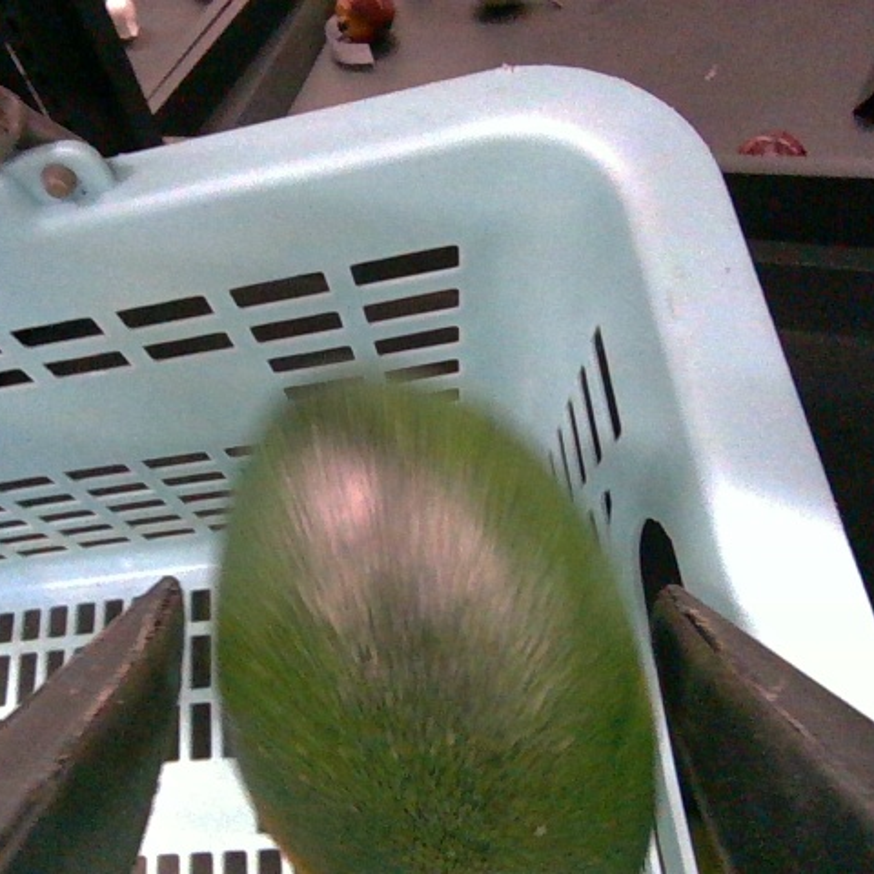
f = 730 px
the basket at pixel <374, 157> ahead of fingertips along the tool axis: 0.08 m.
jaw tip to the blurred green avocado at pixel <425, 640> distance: 0.01 m.
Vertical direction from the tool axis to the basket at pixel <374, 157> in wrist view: Up.
